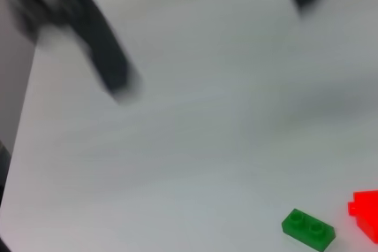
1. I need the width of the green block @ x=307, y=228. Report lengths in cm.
1.8 cm
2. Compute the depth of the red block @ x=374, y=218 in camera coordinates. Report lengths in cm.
33.0 cm
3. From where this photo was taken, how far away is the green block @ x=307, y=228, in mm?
340 mm
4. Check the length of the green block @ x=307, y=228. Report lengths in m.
0.033 m
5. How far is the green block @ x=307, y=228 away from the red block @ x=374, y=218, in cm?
4.1 cm
